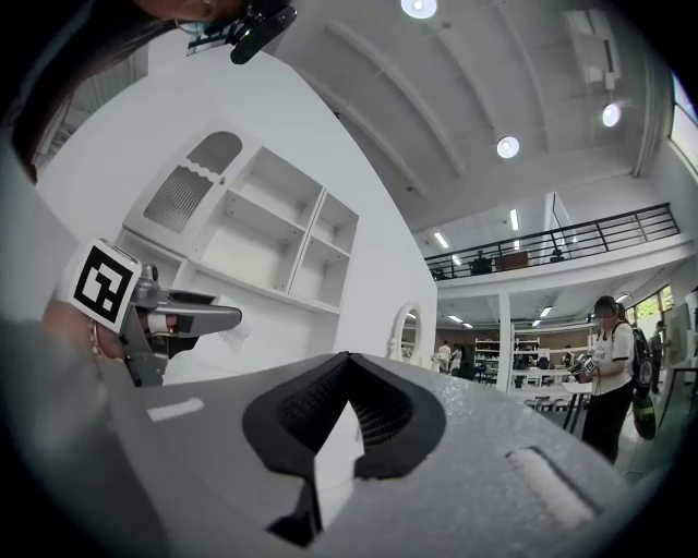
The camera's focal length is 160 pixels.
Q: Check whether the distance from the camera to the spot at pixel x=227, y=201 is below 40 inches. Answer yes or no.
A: Yes
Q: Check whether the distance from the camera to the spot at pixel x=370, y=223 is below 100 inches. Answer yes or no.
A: Yes
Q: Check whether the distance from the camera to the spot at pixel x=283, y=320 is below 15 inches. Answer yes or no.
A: No
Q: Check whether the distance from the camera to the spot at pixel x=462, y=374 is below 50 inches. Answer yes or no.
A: No
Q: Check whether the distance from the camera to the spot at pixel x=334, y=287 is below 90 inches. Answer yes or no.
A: Yes
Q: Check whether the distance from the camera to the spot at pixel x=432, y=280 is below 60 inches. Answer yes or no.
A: No
